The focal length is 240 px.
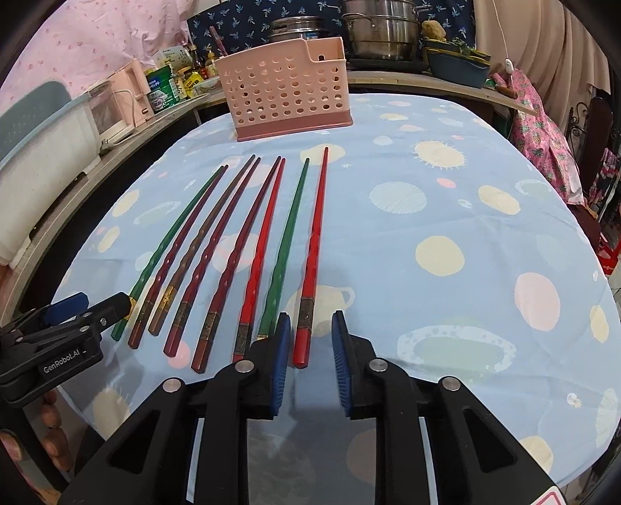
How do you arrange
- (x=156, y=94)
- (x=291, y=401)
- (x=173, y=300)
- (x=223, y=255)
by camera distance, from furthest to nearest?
(x=156, y=94) → (x=223, y=255) → (x=173, y=300) → (x=291, y=401)

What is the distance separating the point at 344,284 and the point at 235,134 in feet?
1.20

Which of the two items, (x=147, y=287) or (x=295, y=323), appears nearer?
(x=295, y=323)

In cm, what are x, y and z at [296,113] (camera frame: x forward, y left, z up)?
(30.2, 2.2, 21.4)

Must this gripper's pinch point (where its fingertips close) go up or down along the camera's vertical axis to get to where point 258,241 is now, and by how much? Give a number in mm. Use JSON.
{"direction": "up", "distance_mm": 51}

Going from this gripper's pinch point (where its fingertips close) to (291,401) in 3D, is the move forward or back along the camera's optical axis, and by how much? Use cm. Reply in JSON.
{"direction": "back", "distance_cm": 2.4}

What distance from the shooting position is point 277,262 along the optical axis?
162mm

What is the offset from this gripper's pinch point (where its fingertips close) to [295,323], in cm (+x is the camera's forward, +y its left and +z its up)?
(0.5, 1.1, 0.1)

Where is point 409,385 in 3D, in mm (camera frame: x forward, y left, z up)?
(64, -31, -39)

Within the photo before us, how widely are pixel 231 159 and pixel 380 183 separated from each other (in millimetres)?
203

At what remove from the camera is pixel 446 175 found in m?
0.20

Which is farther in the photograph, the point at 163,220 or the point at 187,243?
the point at 163,220

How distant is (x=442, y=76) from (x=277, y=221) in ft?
2.64

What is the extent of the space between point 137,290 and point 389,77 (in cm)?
73.9

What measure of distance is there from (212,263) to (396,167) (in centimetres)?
19.5

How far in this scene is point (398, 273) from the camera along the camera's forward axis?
14.4cm

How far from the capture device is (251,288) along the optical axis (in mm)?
151

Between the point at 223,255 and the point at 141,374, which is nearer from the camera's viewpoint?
the point at 141,374

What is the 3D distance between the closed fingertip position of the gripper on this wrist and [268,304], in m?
0.03

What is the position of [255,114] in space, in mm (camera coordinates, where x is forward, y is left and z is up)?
(305, 85, 219)

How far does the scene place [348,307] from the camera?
13.5 cm

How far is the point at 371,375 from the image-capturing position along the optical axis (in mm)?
72

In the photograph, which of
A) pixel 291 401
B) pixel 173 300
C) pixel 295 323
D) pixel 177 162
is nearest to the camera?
pixel 291 401

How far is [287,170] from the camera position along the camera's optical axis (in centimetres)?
24.4

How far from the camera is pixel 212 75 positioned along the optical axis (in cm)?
79.6

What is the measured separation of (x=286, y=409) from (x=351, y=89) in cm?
70.6

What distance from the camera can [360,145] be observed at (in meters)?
0.26
